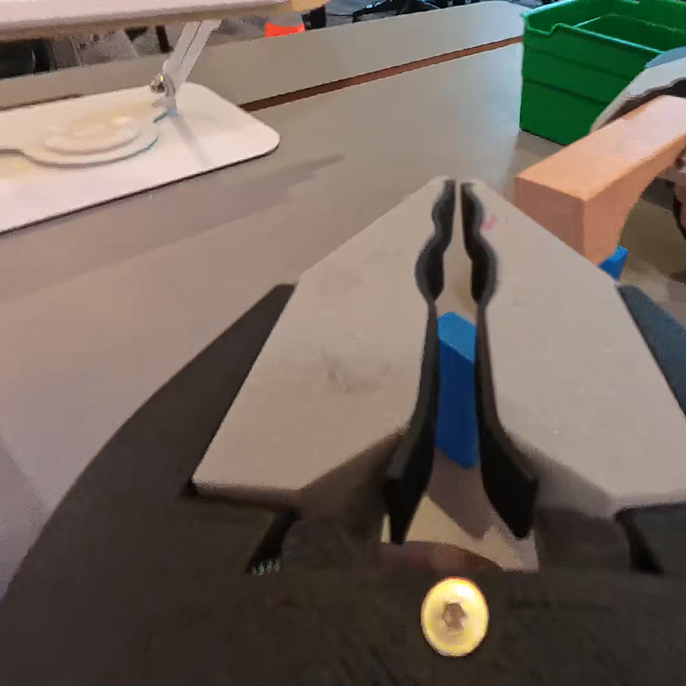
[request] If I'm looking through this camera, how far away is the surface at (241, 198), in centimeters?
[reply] 38.3 cm
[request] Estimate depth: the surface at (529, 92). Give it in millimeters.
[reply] 425 mm
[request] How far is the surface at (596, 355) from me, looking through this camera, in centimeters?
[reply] 7.8 cm
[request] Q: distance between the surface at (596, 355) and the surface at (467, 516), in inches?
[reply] 6.2 in
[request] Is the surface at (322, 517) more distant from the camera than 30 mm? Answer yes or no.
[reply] yes
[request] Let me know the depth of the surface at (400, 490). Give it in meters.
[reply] 0.079 m
